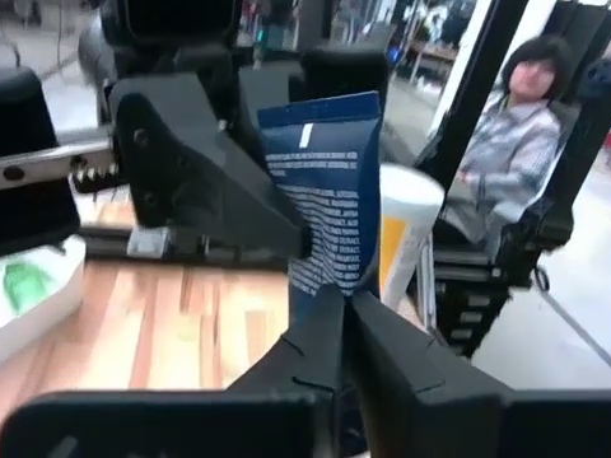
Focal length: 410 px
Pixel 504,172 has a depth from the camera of 1.459 metres.
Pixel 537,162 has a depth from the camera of 1.382 metres.
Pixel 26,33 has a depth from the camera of 3.997 metres.
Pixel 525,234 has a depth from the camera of 0.728 metres.
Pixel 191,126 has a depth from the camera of 0.142 metres.
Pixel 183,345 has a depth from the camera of 0.496 metres.
